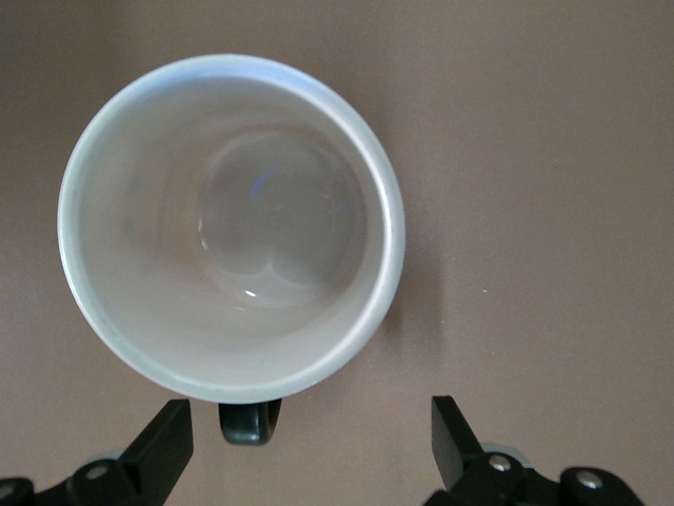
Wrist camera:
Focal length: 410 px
(1) Are my finger tips less than 100mm off from the white mug at pixel (x=233, y=237)?
Options: Yes | No
Solution: Yes
